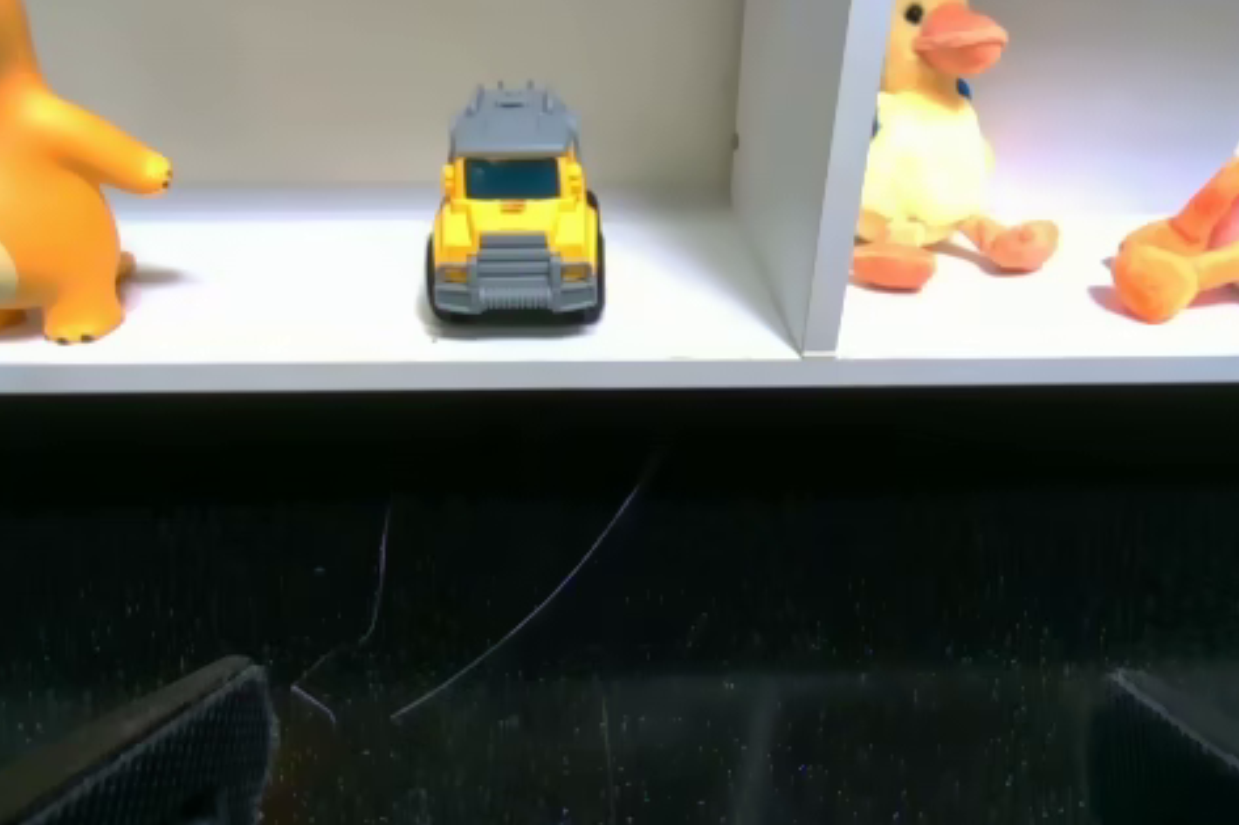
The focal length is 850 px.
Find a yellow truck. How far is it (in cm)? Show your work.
Pixel: (514, 263)
Edge pixels: (445, 202), (597, 205)
Size in pixels = sqrt((597 - 445)^2 + (205 - 202)^2) = 152 px
Actual size ≈ 5.1 cm
Depth = focal length * actual size / size in pixels = 850 * 5.1 / 152 = 28.5 cm
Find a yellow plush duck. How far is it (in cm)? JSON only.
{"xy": [933, 155], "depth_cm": 33.5}
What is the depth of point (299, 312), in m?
0.314
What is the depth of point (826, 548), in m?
0.362
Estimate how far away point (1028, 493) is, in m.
0.397
